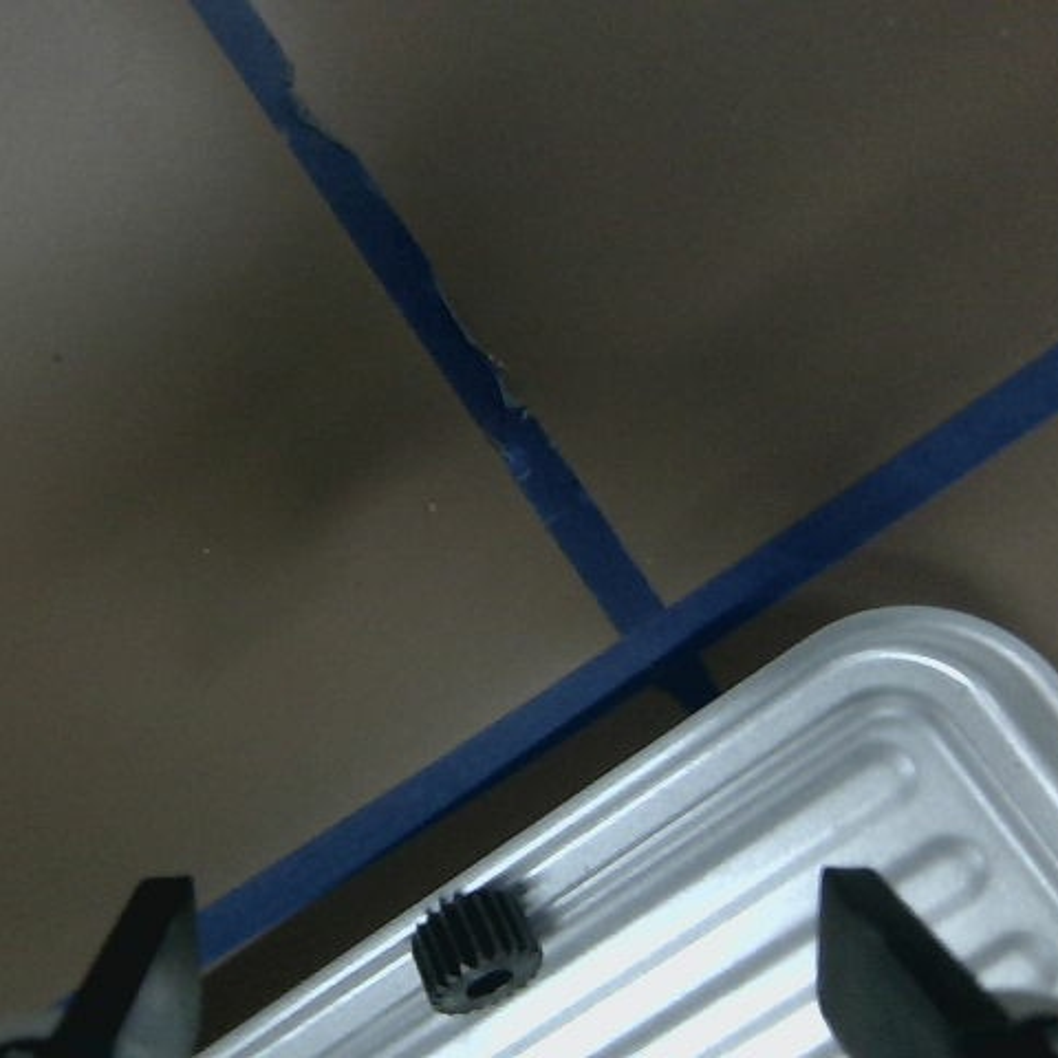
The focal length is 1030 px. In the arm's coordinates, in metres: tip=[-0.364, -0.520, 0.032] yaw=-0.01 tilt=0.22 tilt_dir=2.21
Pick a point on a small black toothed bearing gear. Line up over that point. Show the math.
Small black toothed bearing gear: pixel (477, 953)
Where the gripper would land: (513, 845)
Error right in the picture ≈ -0.006 m
Error up in the picture ≈ -0.016 m
Picture right, in the arm's axes = (cos(yaw), sin(yaw)) = (cos(-0.01), sin(-0.01)) = (1.000, -0.010)
Picture up, in the arm's axes = (-sin(yaw), cos(yaw)) = (0.010, 1.000)
Move = error right × picture right + error up × picture up = -0.006 × (1.000, -0.010) + (-0.016) × (0.010, 1.000) = (-0.006, -0.016) m
New position = tip + move = (-0.364, -0.520) + (-0.006, -0.016) = (-0.370, -0.536) m
Distance to move = √((-0.006)² + (-0.016)²) = 0.017 m
Already lined up (within 0.02 m)? 0.017 < 0.02, so yes
